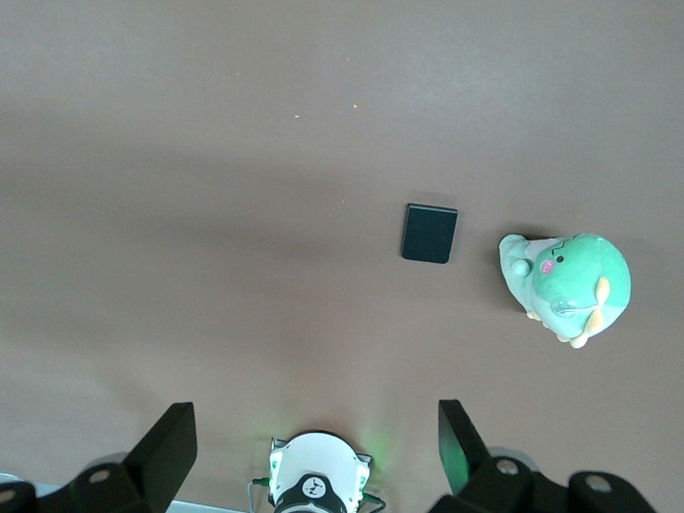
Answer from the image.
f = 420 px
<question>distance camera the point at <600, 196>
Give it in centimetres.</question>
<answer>Maybe 58.4 centimetres.</answer>
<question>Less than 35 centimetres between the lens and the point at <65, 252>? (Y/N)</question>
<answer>N</answer>
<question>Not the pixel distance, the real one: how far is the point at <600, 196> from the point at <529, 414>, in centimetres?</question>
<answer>Looks like 38.3 centimetres.</answer>
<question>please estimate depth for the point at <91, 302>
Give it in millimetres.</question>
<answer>Depth: 712 millimetres.</answer>
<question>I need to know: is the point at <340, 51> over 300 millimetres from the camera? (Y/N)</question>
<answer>Y</answer>
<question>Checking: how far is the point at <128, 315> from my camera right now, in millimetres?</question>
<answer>I'd estimate 713 millimetres.</answer>
